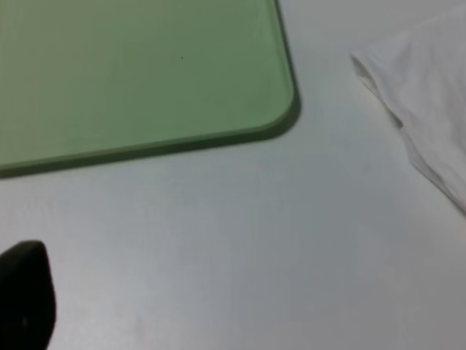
how far forward must the claw go to be level with the tray at (121, 44) 34.1 centimeters
Does the end effector have to travel left to line up with the tray at (121, 44)? Reply YES or NO. YES
